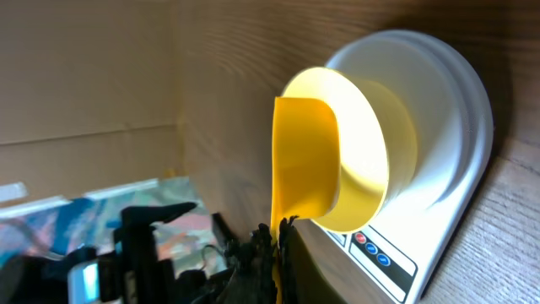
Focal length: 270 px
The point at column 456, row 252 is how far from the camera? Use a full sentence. The camera is separated from the point at column 456, row 252 by 8.1 in.
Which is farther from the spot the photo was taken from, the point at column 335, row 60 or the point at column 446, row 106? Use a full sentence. Between the point at column 335, row 60 and the point at column 446, row 106, the more distant from the lens is the point at column 335, row 60.
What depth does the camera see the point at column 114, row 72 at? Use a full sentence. The distance from the camera to the point at column 114, row 72 is 31.2 in.
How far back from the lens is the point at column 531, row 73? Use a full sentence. From the look of it, the point at column 531, row 73 is 6.1 in from the camera.
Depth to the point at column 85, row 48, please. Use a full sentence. The z-distance from the camera to the point at column 85, row 48 is 29.1 in.
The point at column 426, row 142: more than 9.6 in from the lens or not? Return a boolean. false
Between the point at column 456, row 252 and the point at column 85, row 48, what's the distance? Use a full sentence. Measured point to point, the point at column 456, row 252 and the point at column 85, row 48 are 35.6 in apart.
